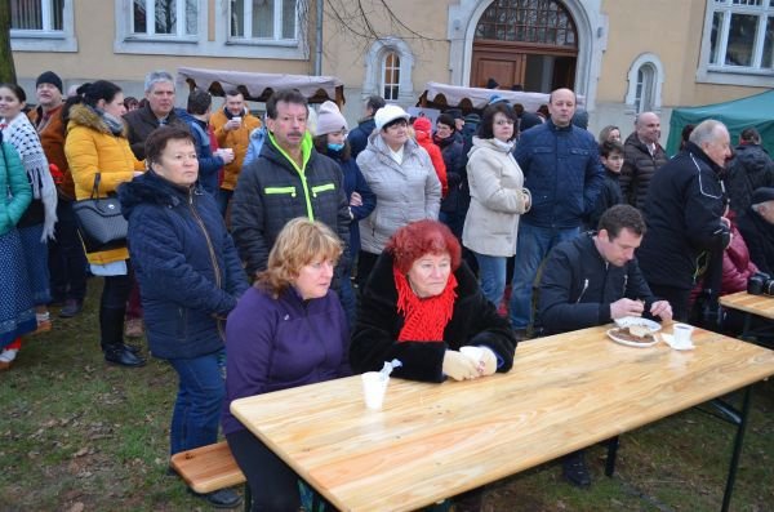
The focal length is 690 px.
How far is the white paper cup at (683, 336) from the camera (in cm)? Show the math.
Edges: (682, 323), (682, 350)
Real size ≈ 12.1 cm
Size in the image = 350 − 323 = 27 px
Distance from the camera = focal length × real size / size in the image = 690 × 12.1 / 27 = 309.2 cm
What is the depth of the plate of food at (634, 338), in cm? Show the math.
Edges: (606, 331), (656, 342)
Real size ≈ 24.1 cm
Size in the image = √((656 − 606)² + (342 − 331)²) = 51 px
Distance from the camera = focal length × real size / size in the image = 690 × 24.1 / 51 = 326.1 cm
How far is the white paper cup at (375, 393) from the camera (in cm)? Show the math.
Edges: (375, 371), (375, 410)
Real size ≈ 12.9 cm
Size in the image = 410 − 371 = 39 px
Distance from the camera = focal length × real size / size in the image = 690 × 12.9 / 39 = 228.2 cm
